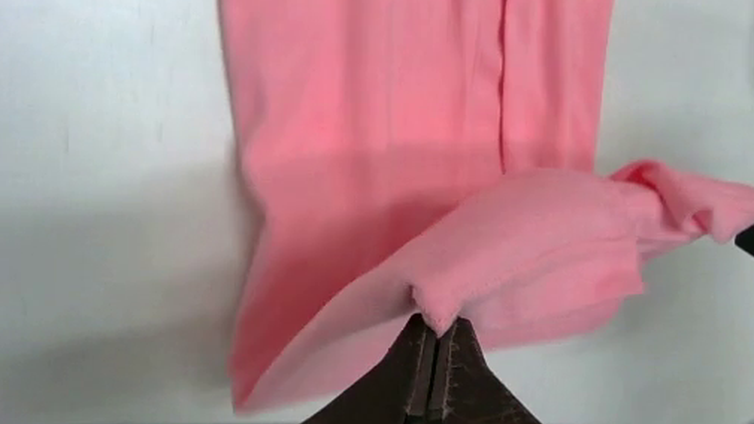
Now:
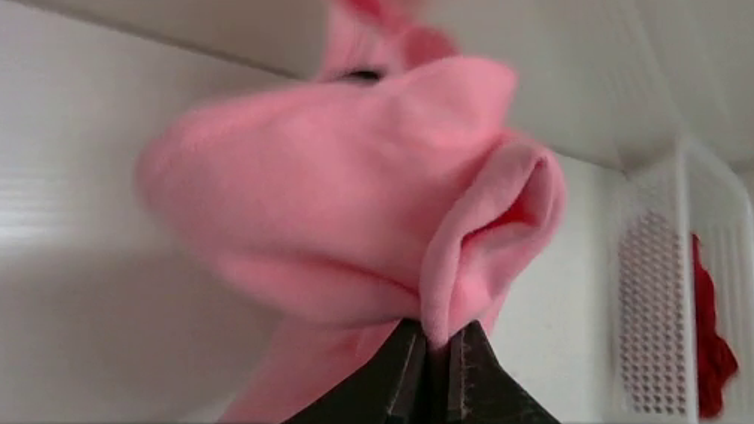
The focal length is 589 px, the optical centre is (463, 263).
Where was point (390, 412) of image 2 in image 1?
on the gripper
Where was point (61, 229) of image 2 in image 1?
out of view
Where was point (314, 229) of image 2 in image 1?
moved
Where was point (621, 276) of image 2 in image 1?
out of view
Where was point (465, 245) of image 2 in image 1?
moved
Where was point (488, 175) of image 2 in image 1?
moved
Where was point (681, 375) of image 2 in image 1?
out of view
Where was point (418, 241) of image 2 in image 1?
moved
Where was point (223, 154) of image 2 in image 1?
moved
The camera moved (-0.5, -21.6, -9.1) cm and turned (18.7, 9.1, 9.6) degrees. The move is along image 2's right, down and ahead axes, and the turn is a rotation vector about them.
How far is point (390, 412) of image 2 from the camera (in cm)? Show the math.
In image 1: it moves with the camera, so can't triangulate
Depth ≈ 8.5 cm
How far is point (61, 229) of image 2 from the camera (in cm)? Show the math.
In image 1: out of view, so can't triangulate
Depth ≈ 26.4 cm
